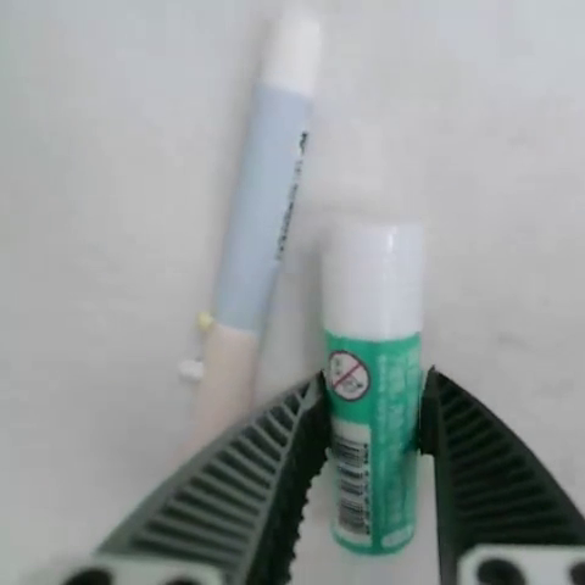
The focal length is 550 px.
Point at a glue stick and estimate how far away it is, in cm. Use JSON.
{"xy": [373, 258], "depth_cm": 10.8}
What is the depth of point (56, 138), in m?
0.130
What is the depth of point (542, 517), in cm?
8.5
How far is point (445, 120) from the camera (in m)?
0.124
